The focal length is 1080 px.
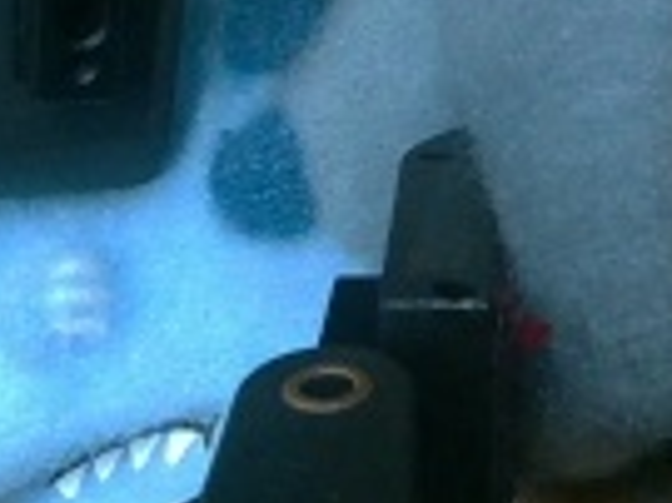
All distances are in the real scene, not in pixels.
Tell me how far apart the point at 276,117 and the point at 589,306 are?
3.9 centimetres

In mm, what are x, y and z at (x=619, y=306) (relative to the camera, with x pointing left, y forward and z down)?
(-22, 80, 4)

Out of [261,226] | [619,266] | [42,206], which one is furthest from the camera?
[42,206]

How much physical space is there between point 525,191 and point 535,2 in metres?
0.017

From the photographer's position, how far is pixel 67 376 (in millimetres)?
120

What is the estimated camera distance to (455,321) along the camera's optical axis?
0.075m

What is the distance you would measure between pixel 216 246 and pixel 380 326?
36 mm

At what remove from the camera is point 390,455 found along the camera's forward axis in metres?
0.065

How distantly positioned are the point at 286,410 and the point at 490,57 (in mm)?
40

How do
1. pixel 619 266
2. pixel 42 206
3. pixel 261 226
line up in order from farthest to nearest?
1. pixel 42 206
2. pixel 261 226
3. pixel 619 266

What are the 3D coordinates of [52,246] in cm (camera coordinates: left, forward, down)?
(3.1, 12.7, -0.1)

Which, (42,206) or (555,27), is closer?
(555,27)

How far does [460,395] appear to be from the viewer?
0.250 feet

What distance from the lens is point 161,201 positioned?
113 mm

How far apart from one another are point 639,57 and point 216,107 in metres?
0.046

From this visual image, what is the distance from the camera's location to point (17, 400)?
0.125 metres

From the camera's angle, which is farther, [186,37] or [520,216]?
[186,37]

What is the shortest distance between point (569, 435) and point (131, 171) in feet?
0.164

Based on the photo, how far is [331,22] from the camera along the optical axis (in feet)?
0.349

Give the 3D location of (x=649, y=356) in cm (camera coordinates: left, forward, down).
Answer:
(-2.3, 7.9, 0.8)

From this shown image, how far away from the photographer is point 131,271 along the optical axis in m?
0.115

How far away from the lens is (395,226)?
8.4 centimetres
